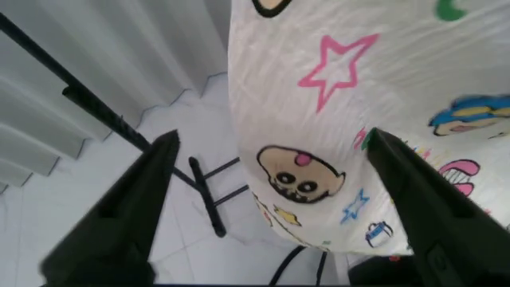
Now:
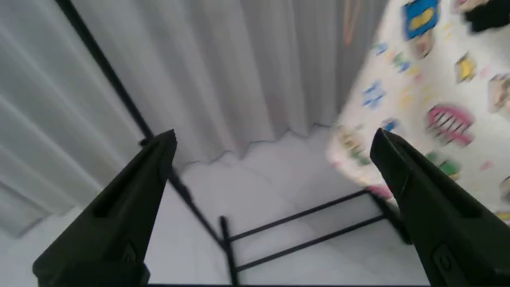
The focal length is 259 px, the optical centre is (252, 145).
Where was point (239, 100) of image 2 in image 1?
[185, 31]
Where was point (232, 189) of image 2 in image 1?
[197, 129]
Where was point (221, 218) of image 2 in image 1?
[191, 159]
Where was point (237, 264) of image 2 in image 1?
[214, 199]
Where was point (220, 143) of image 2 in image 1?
[175, 82]
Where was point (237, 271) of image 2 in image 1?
[215, 205]
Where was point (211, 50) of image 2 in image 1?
out of view
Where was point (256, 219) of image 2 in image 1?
[226, 154]
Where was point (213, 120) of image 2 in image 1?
[162, 58]
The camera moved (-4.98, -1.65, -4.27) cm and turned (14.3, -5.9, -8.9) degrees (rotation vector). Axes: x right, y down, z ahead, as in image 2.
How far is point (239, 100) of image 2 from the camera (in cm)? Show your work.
Same point in image 1: (185, 31)
Lens distortion: small
Without the rotation = (185, 31) rotated by (-14.3, 5.9, 8.9) degrees = (229, 97)
Shift in x = 229 - 239 = -10 px
Pixels from centre = 229 - 252 = -23 px
Depth = (focal length * move right - pixels from centre * move ahead) / shift = (259 * (-4.98) - (-23) * (-4.27)) / (-10) = (-1289.82 - 98.21) / (-10) = -1388.03 / (-10) = 138.8 cm
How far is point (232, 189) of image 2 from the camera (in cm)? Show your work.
Same point in image 1: (197, 129)
Lens distortion: small
Without the rotation = (197, 129) rotated by (-14.3, 5.9, 8.9) degrees = (222, 187)
Shift in x = 222 - 232 = -10 px
Pixels from centre = 222 - 252 = -30 px
Depth = (focal length * move right - pixels from centre * move ahead) / shift = (259 * (-4.98) - (-30) * (-4.27)) / (-10) = (-1289.82 - 128.1) / (-10) = -1417.92 / (-10) = 141.8 cm
